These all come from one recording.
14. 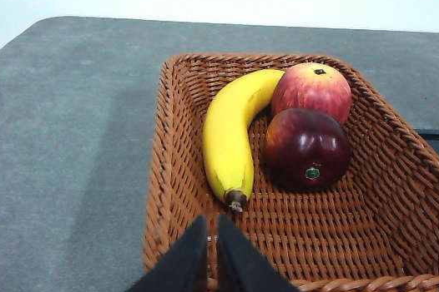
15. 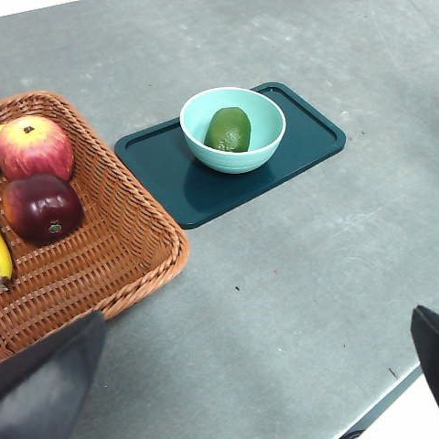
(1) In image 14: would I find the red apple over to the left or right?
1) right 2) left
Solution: 1)
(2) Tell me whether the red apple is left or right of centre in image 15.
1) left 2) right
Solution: 1)
